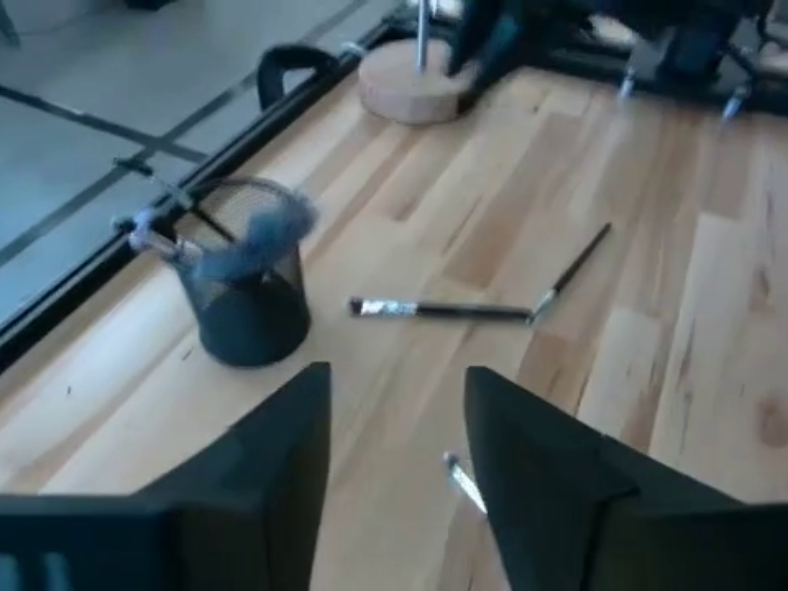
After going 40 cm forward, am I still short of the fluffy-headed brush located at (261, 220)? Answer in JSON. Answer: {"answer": false}
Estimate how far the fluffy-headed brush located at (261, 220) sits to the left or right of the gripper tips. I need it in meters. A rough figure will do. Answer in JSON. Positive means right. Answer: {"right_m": -0.06}
